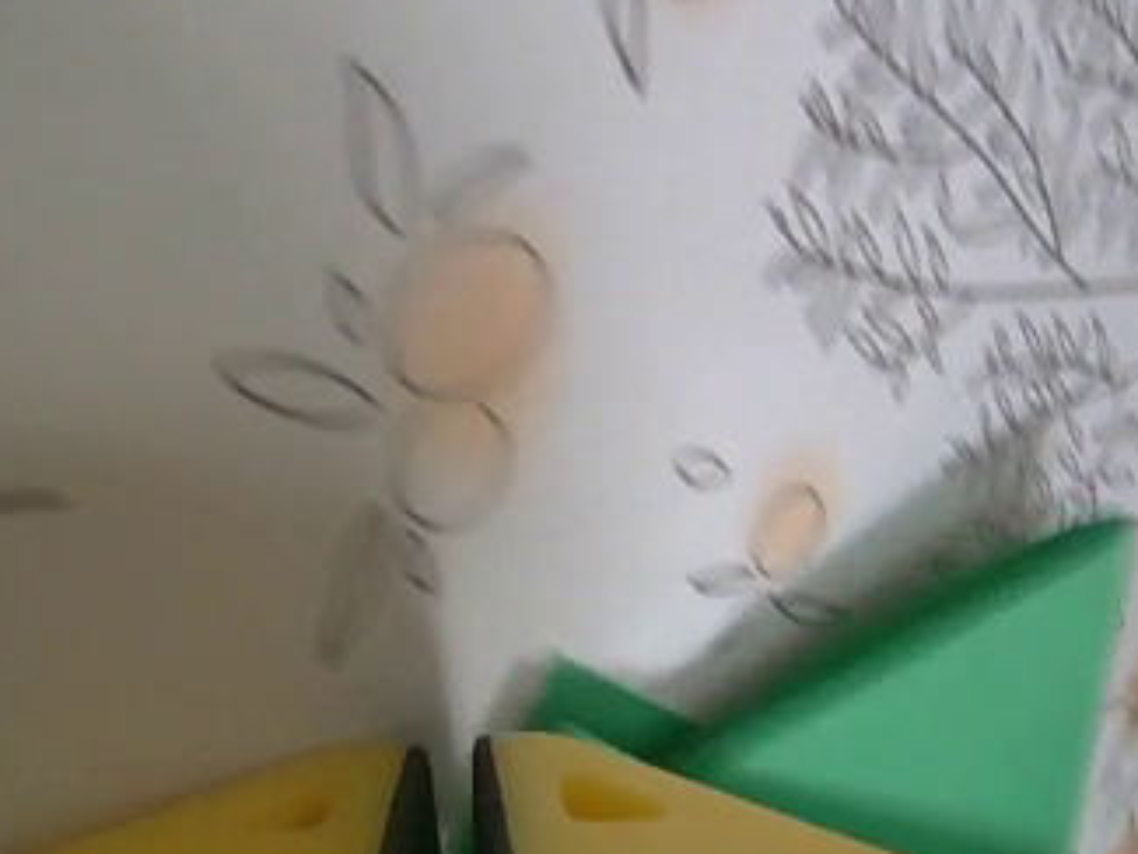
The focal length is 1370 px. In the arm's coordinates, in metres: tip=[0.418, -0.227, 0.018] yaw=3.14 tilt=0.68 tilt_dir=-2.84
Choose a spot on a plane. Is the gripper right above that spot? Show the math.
Plane: pixel (915, 712)
Spot straight below the gripper: (428, 779)
Error right in the image: about 0.053 m
Error up in the image: about -0.013 m (measured parallel to the ground, though from here the point appears above the landing spot)
Image right, in the arm's axes = (cos(yaw), sin(yaw)) = (cos(3.14), sin(3.14)) = (-1.000, 0.002)
Image up, in the arm's axes = (-sin(yaw), cos(yaw)) = (-0.002, -1.000)
Move = error right * image right + error up * image up = 0.053 * (-1.000, 0.002) + (-0.013) * (-0.002, -1.000) = (-0.053, 0.013) m
Target = tip + move = (0.418, -0.227) + (-0.053, 0.013) = (0.365, -0.214) m
Length of the move = sqrt((-0.053)^2 + 0.013^2) = 0.055 m
Lined up (within 0.02 m)? 0.055 >= 0.02, so no
